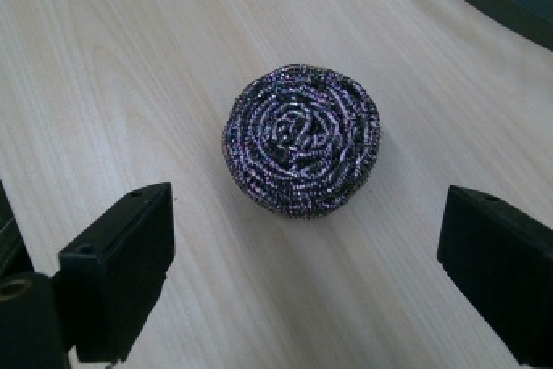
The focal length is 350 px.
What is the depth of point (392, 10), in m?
0.177
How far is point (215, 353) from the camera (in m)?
0.148
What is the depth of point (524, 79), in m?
0.165
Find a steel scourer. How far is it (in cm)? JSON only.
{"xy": [302, 140], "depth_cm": 12.5}
